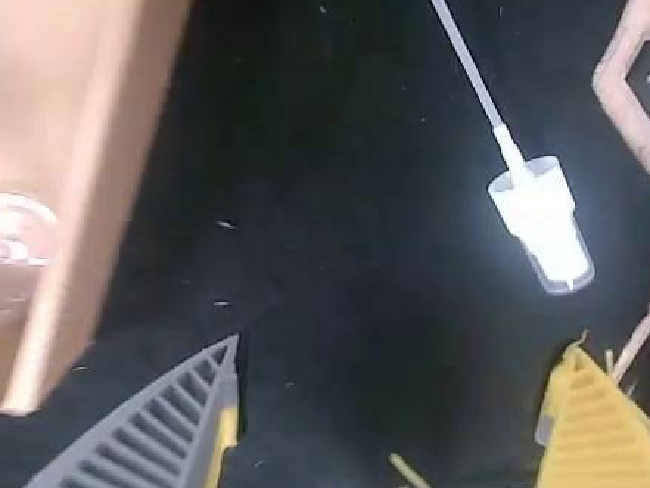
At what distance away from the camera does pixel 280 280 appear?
0.814 ft

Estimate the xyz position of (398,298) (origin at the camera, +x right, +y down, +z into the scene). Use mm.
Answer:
(27, 20, 246)

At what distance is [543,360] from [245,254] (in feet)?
0.382

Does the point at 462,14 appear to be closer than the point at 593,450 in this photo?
No

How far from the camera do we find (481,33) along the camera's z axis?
0.749 ft

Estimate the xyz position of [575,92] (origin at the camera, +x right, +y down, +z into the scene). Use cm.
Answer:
(8.4, -5.1, 22.9)

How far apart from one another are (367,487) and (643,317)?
0.397 ft

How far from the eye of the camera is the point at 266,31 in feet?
0.764

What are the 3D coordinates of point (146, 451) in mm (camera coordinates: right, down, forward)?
(-26, 31, 98)

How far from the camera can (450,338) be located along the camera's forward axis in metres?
0.248

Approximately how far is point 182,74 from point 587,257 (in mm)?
157

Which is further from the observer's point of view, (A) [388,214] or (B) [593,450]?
(A) [388,214]

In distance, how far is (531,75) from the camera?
22.9 centimetres

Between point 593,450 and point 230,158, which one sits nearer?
point 593,450

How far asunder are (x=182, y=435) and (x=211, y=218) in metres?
0.149

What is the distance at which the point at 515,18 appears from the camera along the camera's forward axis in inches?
8.93

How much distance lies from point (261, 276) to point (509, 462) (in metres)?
0.118

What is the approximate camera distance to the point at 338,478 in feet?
0.863

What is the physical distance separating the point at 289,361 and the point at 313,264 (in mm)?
39

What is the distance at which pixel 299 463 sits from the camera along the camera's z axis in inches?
10.34

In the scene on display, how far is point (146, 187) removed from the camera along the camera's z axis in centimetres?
24.6
